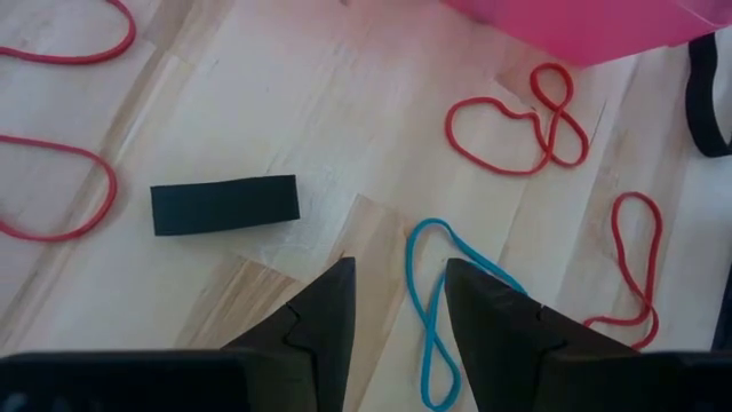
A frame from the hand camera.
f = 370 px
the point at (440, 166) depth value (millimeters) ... 193
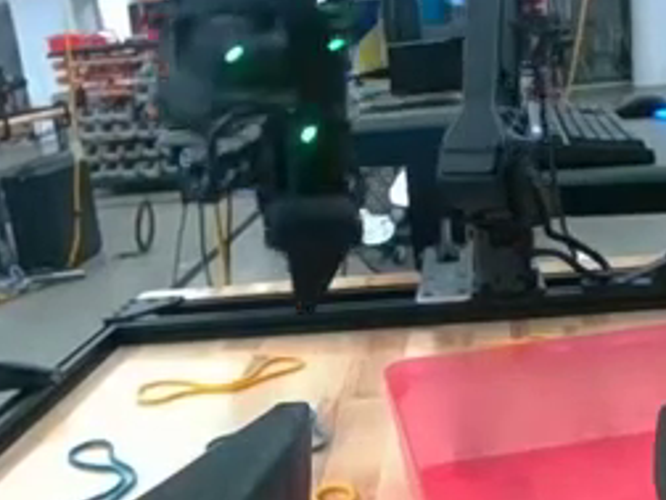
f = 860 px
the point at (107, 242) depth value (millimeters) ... 3045
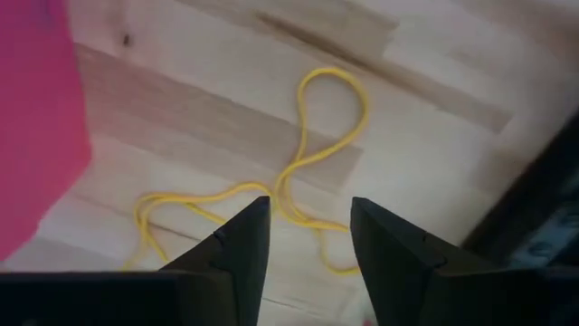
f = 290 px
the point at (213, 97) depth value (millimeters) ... 143
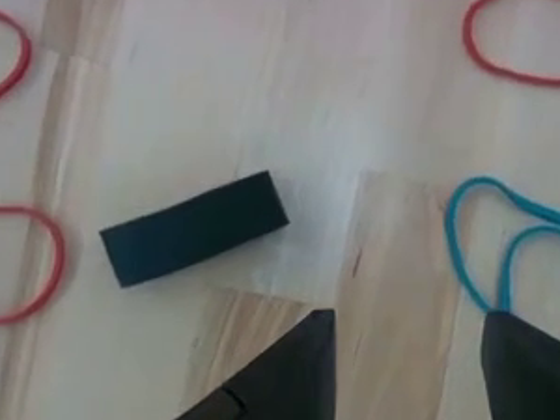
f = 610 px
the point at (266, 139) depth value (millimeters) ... 208
